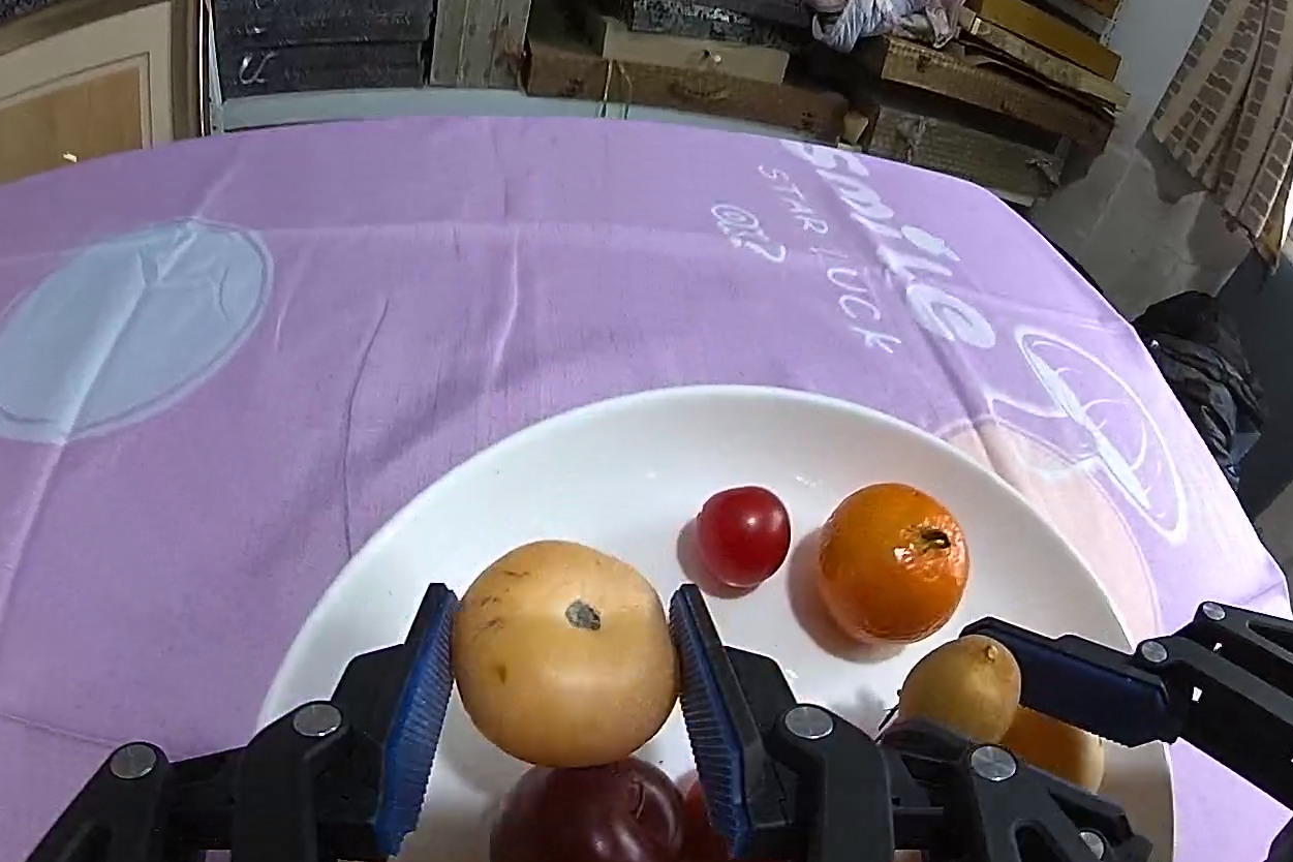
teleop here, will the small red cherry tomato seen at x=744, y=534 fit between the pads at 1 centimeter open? No.
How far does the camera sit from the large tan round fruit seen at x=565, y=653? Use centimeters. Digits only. 10.1
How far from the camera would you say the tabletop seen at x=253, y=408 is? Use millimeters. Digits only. 211
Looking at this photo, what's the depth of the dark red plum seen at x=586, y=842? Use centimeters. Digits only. 9.6
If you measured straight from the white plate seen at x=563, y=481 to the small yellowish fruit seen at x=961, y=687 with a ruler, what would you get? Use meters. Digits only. 0.112
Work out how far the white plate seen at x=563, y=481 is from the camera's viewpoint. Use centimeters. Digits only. 17.1
